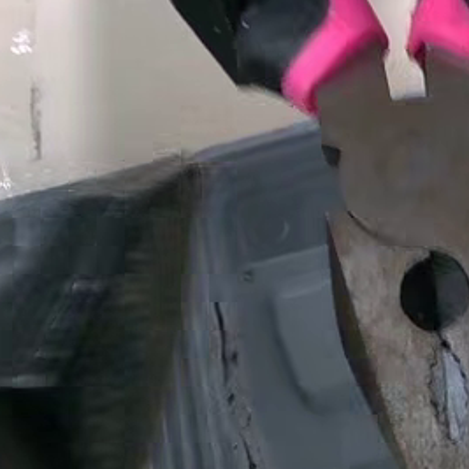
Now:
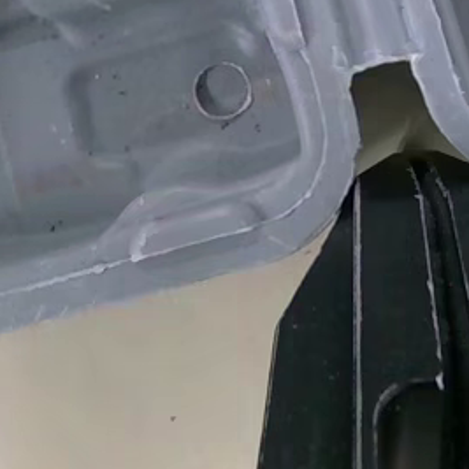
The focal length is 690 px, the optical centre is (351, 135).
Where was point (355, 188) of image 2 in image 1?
on the gripper
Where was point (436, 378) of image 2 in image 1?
on the gripper
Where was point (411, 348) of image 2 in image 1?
on the gripper
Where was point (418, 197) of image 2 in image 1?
on the gripper
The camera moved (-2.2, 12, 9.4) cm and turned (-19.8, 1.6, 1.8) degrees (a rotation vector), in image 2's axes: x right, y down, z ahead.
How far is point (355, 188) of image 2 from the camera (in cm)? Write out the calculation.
In image 1: it moves with the camera, so can't triangulate
Depth ≈ 8.0 cm
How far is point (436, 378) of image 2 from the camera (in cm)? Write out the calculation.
In image 1: it moves with the camera, so can't triangulate
Depth ≈ 5.7 cm
